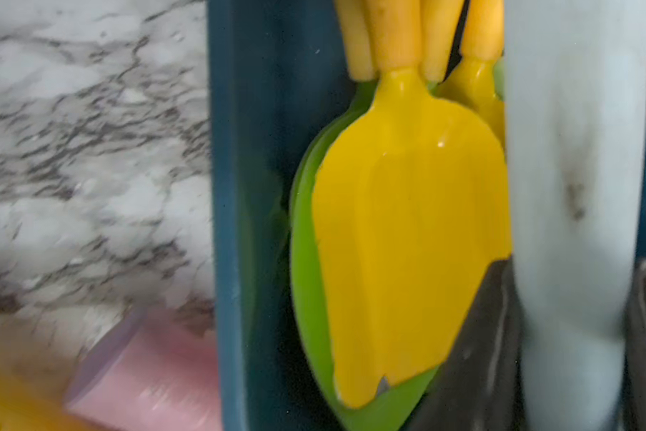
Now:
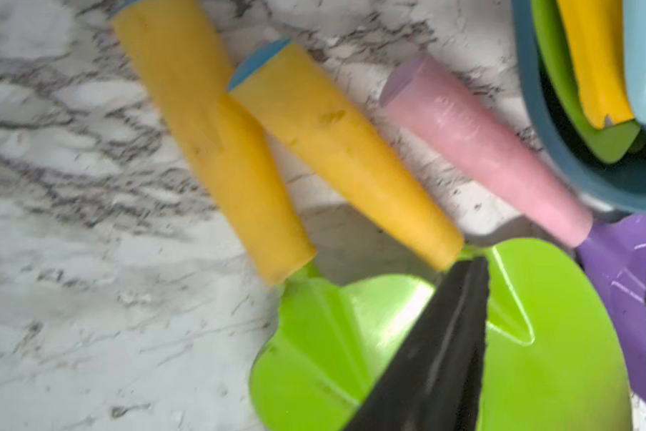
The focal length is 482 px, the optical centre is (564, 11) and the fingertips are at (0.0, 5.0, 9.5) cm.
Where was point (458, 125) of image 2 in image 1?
[176, 416]
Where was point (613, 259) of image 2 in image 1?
out of view
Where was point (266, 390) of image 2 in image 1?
out of view
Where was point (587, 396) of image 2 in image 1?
out of view
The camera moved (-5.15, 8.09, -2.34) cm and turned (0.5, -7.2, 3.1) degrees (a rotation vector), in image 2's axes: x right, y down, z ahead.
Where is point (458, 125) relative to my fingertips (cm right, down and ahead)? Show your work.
Same point in image 1: (176, 416)
Lens distortion: small
With the camera's turn undone = (176, 416) rotated by (-0.5, 7.2, -3.1) degrees = (285, 406)
Parallax in y = 406 - 125 = 281 px
Pixels from centre = 406 - 11 = 395 px
Depth = (focal length * move down - pixels from centre * move ahead) / parallax = (482 * 8.09 - 395 * (-2.34)) / 281 = (3899.38 - (-924.3)) / 281 = 4823.68 / 281 = 17.2 cm
Right of the camera ~ -3.8 cm
Down from the camera ~ 3.8 cm
Offset = (right, down, depth) - fingertips = (-3.8, 3.8, 17.2) - (0.0, 5.0, 9.5) = (-3.8, -1.2, 7.7) cm
If I closed now, would that point be between the fingertips? no
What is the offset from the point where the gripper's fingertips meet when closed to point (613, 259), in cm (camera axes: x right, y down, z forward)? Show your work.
Same point in image 1: out of view, so can't triangulate
Estimated depth ~ 21.5 cm
Right of the camera ~ 2.2 cm
Down from the camera ~ 10.4 cm
Offset = (right, down, depth) - fingertips = (2.2, 10.4, 21.5) - (0.0, 5.0, 9.5) = (2.2, 5.4, 12.0) cm
If I closed now, would that point be between the fingertips? no
